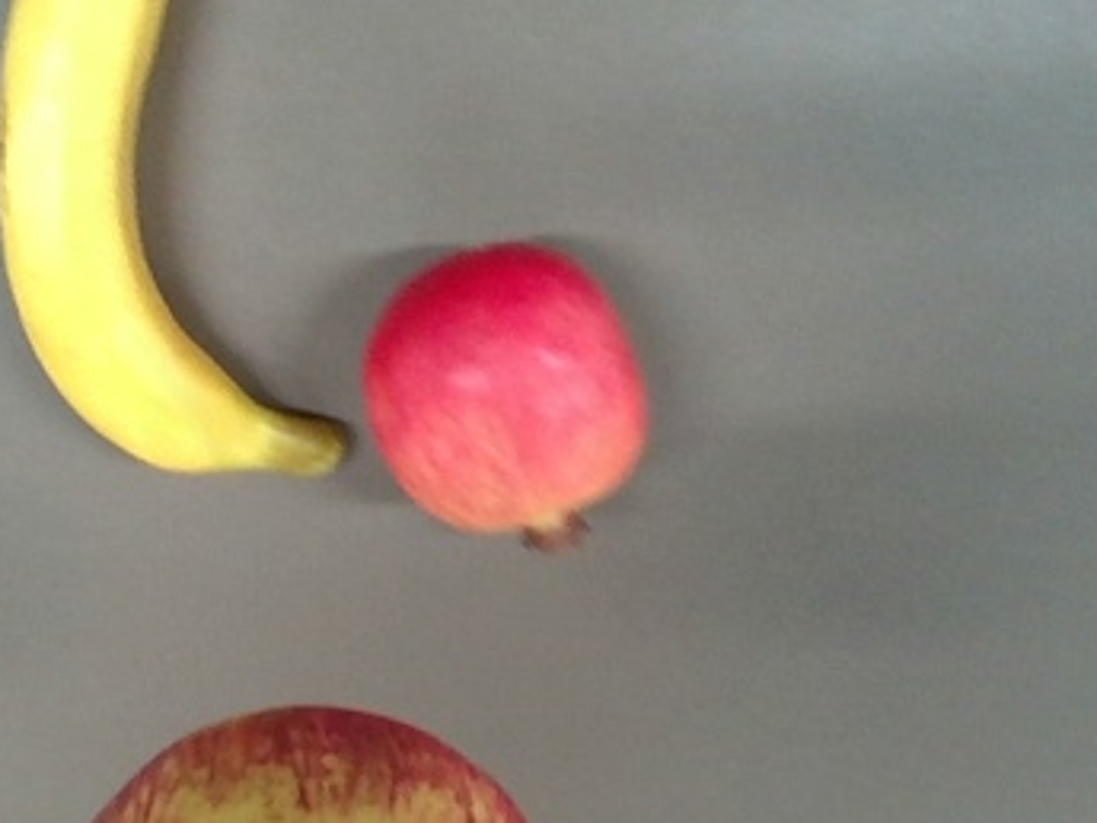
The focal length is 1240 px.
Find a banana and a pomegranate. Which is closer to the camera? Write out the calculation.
Banana: at (141, 381), depth ≈ 34.6 cm
Pomegranate: at (502, 371), depth ≈ 30.8 cm
Depths: 30.8 < 34.6
Closer to the camera: pomegranate
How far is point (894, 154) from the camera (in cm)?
35.7
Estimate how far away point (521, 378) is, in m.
0.308
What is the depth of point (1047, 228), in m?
0.364
